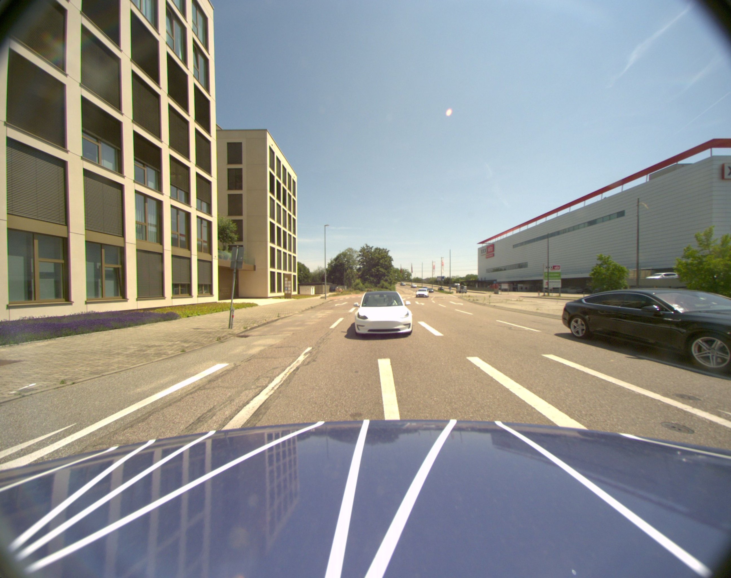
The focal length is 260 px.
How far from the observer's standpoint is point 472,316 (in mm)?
13953

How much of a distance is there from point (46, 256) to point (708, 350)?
70.7 feet

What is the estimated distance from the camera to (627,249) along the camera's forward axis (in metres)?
67.3

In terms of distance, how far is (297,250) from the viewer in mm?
49202

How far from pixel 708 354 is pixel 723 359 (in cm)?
17

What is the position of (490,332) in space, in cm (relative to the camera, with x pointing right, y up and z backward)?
(441, -143, -917)

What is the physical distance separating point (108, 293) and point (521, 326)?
20.9 meters

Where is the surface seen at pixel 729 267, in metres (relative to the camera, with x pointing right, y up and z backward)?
(34.07, 2.28, -24.15)

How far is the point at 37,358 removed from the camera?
6557 mm

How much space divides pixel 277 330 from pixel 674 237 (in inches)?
3391

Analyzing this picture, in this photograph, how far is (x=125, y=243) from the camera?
48.0 feet

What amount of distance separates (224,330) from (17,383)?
602cm

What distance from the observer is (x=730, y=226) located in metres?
50.3

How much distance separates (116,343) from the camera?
8.45 m

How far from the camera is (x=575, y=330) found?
7.18 meters

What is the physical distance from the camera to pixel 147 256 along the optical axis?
16232 millimetres

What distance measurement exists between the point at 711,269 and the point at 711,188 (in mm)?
46662

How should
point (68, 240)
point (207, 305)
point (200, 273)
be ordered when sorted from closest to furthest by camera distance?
point (68, 240)
point (207, 305)
point (200, 273)

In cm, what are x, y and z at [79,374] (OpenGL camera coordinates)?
(-623, -178, -556)

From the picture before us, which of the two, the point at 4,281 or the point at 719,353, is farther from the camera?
the point at 4,281

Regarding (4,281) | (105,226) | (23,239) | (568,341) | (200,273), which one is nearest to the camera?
(568,341)

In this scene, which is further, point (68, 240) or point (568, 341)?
point (68, 240)

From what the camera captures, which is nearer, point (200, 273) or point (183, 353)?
point (183, 353)
